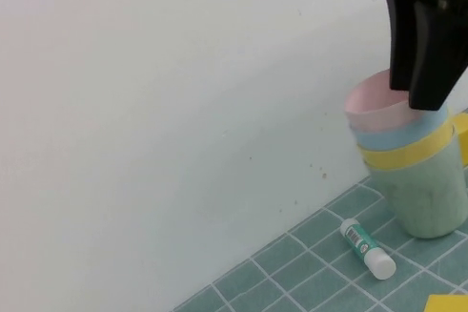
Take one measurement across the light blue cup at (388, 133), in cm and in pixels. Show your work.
Physical size ≈ 7.1 cm
Edge pixels: (357, 141), (445, 120)
Size in pixels = sqrt((445 - 357)^2 + (141 - 120)^2) = 90 px
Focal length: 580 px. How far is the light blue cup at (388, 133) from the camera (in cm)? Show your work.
Distance = focal length * physical size / size in pixels = 580 * 7.1 / 90 = 45.8 cm
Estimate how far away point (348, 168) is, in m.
0.654
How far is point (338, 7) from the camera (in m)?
0.579
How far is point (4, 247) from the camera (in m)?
0.523
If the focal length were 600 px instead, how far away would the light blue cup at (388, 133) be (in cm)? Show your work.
Distance = focal length * physical size / size in pixels = 600 * 7.1 / 90 = 47.3 cm
